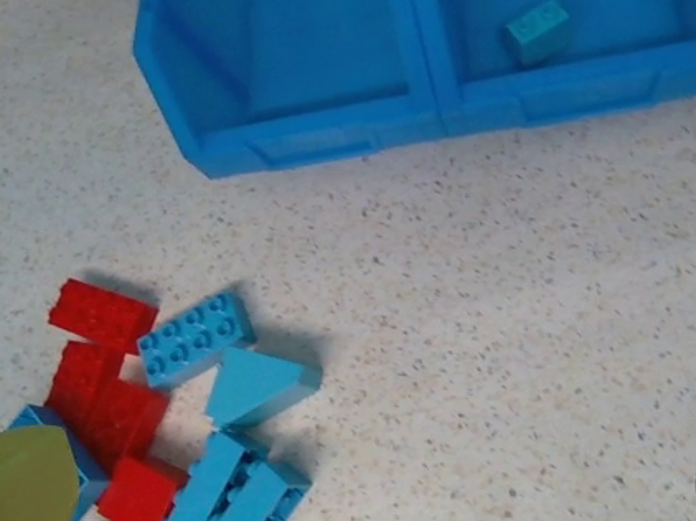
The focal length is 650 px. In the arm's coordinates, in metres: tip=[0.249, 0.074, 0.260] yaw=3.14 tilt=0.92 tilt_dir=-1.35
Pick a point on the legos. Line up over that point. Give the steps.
Legos: at (195, 340)
Where the gripper would land: (528, 495)
Error right in the picture ~ -0.177 m
Error up in the picture ~ 0.084 m
Picture right, in the arm's axes = (cos(yaw), sin(yaw)) = (cos(3.14), sin(3.14)) = (-1.000, 0.002)
Picture up, in the arm's axes = (-sin(yaw), cos(yaw)) = (-0.002, -1.000)
Move = error right * picture right + error up * picture up = -0.177 * (-1.000, 0.002) + 0.084 * (-0.002, -1.000) = (0.177, -0.084) m
Goal = tip + move = (0.249, 0.074) + (0.177, -0.084) = (0.426, -0.010) m
Distance to move = sqrt(0.177**2 + (-0.084)**2) = 0.196 m
Lined up already (within 0.02 m)? 0.196 >= 0.02, so no
